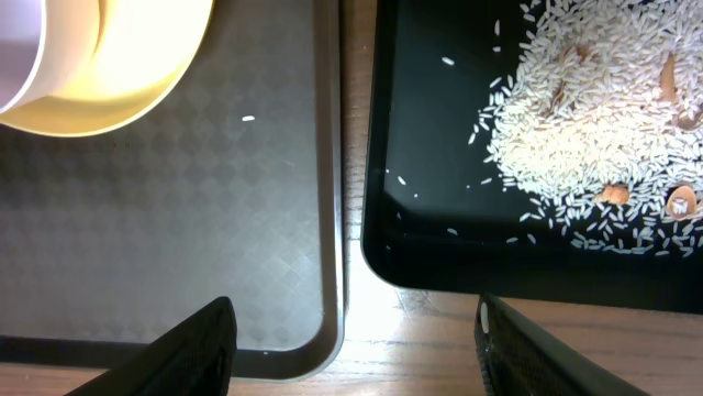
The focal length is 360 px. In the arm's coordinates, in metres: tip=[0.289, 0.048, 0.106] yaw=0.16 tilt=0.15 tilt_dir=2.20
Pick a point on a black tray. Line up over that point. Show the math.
Black tray: at (431, 94)
Where the gripper would land: (360, 218)
Gap right in the picture ~ 0.035 m
Gap up in the picture ~ 0.057 m
Picture right, in the arm's axes = (cos(yaw), sin(yaw)) = (cos(0.16), sin(0.16)) = (0.987, 0.159)
Picture up, in the arm's axes = (-sin(yaw), cos(yaw)) = (-0.159, 0.987)
Move = gap right * picture right + gap up * picture up = 0.035 * (0.987, 0.159) + 0.057 * (-0.159, 0.987) = (0.025, 0.062) m
Goal = tip + move = (0.289, 0.048) + (0.025, 0.062) = (0.314, 0.110) m
Distance to move = sqrt(0.025**2 + 0.062**2) = 0.067 m
Lined up before moving (within 0.02 m)? 0.067 >= 0.02, so no
